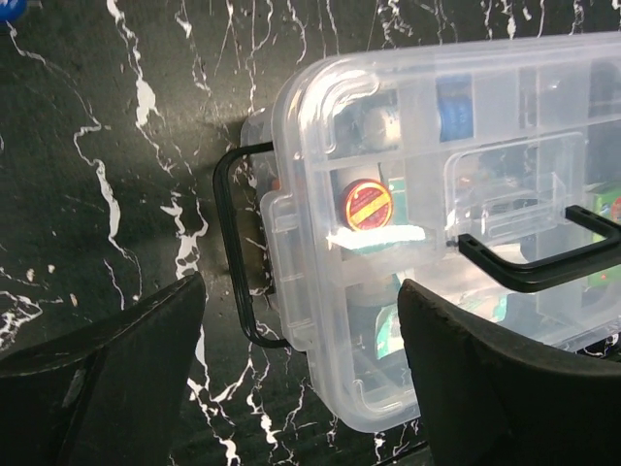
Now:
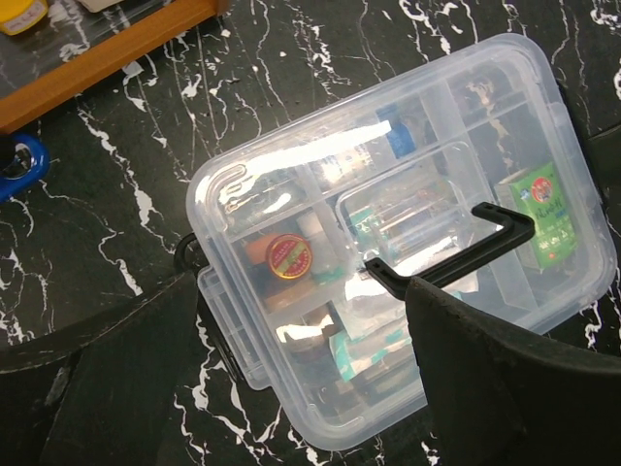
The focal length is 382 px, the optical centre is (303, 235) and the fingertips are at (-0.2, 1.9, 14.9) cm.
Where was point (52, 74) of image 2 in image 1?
out of view
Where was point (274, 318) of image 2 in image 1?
[347, 275]
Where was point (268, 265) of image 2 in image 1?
[345, 209]
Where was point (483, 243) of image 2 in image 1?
[592, 249]
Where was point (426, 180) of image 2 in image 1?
[535, 164]
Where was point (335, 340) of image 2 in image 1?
[386, 312]
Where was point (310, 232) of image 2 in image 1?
[401, 185]
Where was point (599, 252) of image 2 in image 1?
out of view
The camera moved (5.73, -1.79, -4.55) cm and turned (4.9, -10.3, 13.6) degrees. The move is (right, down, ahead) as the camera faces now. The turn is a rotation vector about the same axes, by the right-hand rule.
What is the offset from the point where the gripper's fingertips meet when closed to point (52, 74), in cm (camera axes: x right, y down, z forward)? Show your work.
Same point in image 1: out of view, so can't triangulate
Depth ≈ 26.4 cm
Right of the camera ≈ -17.6 cm
Down from the camera ≈ -11.3 cm
Offset = (right, down, depth) − fingertips = (-17.6, -11.3, 26.4) − (-0.2, 1.9, 14.9) = (-17.4, -13.2, 11.5) cm
Would closing now pinch that exact spot? no
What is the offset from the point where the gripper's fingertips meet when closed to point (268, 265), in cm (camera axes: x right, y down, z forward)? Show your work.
Same point in image 1: (345, 209)
Lens distortion: small
Without the rotation = (345, 209) rotated by (-4.9, 10.3, -13.6) degrees = (412, 223)
Disparity in x = 412 − 268 = 144 px
Pixels from centre = 412 − 303 = 109 px
Depth = (focal length × move right − pixels from centre × move ahead) ÷ disparity = (382 × 5.73 − 109 × (-4.55)) ÷ 144 = (2188.86 − (-495.95)) ÷ 144 = 2684.81 ÷ 144 = 18.6 cm
Right of the camera = (x − centre x) × depth ÷ focal length = (268 − 303) × 18.6 ÷ 382 = -1.7 cm
Down from the camera = (y − centre y) × depth ÷ focal length = (265 − 235) × 18.6 ÷ 382 = 1.5 cm
Offset = (right, down, depth) − fingertips = (-1.7, 1.5, 18.6) − (-0.2, 1.9, 14.9) = (-1.5, -0.4, 3.7) cm
Would closing now pinch that exact spot? no
